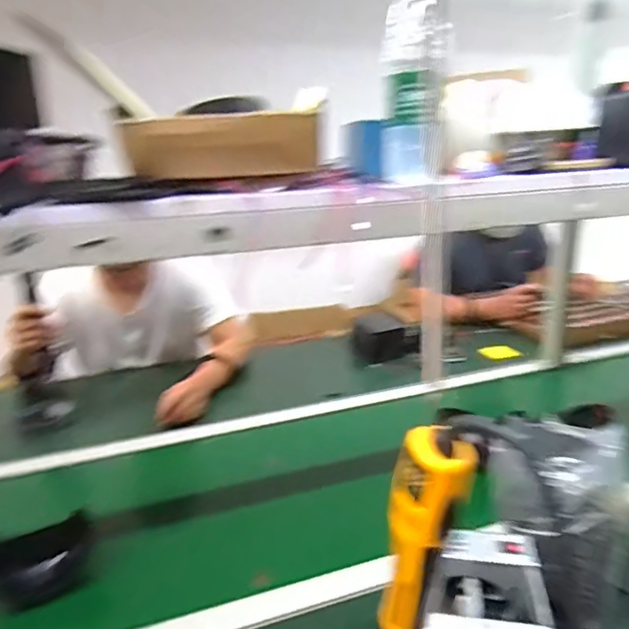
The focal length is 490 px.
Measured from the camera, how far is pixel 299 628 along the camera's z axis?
56.1 cm

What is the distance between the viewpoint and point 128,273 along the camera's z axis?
47.98 inches

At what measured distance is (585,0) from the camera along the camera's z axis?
0.982m

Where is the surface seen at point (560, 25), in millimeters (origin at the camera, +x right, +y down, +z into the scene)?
(515, -606, 998)

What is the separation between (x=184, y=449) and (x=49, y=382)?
0.508 m

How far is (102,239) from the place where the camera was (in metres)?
0.435

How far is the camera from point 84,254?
0.441 m

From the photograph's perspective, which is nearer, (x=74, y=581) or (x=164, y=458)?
(x=74, y=581)

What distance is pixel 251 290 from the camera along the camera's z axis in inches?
65.44

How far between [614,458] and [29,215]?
65.3 cm

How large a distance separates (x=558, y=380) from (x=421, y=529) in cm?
109.2

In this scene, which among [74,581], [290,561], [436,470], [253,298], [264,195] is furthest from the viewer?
[253,298]

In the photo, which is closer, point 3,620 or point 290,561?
point 3,620

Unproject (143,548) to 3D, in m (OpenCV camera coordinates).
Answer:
(-0.252, 0.347, 0.741)

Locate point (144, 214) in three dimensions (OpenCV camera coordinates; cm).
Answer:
(-15.4, -9.1, 44.9)

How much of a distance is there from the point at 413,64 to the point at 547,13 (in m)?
0.705

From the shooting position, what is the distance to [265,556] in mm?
780

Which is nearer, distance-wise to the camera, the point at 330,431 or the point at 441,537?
the point at 441,537

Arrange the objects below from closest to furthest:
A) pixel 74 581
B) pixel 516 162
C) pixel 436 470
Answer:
pixel 436 470, pixel 516 162, pixel 74 581

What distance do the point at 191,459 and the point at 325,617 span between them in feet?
1.623

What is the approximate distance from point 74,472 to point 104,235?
66.3 centimetres

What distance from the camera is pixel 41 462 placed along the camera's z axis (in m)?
0.948

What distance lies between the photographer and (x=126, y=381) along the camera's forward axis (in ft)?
4.287
